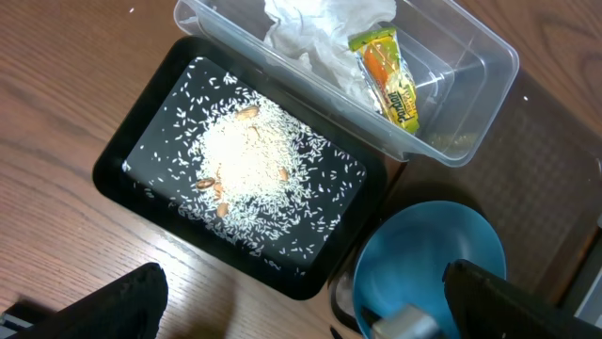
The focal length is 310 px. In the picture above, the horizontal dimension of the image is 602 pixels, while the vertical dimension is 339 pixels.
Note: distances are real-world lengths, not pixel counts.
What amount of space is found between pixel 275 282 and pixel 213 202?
0.121 m

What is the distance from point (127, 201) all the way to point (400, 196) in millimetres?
323

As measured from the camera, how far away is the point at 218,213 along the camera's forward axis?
35.5 centimetres

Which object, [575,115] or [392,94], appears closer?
[392,94]

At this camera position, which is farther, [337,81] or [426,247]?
[426,247]

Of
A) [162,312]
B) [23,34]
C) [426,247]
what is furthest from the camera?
[426,247]

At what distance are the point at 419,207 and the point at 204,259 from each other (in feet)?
0.880

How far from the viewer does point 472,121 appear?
0.315m

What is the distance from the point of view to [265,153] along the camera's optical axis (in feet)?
1.180

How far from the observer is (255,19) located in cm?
34.8

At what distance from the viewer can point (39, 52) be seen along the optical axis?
31.5 cm

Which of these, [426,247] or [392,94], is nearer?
[392,94]

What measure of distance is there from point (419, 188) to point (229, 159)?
0.244 m

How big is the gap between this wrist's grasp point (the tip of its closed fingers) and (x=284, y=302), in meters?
0.316

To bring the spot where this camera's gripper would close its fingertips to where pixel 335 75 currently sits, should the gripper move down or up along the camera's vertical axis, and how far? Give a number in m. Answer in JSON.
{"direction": "up", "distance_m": 0.137}

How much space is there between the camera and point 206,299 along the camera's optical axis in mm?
365

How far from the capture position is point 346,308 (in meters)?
0.394

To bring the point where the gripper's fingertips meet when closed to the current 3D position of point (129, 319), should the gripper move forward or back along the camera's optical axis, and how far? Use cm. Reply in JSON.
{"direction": "back", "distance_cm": 1.9}

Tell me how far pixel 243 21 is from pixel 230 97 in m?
0.087

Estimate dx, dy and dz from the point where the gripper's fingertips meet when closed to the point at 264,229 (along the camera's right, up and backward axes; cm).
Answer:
(-4.5, -3.7, -27.1)

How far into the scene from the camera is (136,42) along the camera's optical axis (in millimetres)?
330

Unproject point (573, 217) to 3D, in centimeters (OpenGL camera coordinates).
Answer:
(40.1, -7.0, -44.9)

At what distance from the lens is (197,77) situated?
0.340 m

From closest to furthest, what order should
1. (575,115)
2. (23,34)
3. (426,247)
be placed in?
(23,34) → (426,247) → (575,115)

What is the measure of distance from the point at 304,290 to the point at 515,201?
0.323 metres

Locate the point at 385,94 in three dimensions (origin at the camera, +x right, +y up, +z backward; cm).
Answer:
(9.6, 8.8, -35.7)

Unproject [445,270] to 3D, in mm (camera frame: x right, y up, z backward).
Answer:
(193, -136, -412)
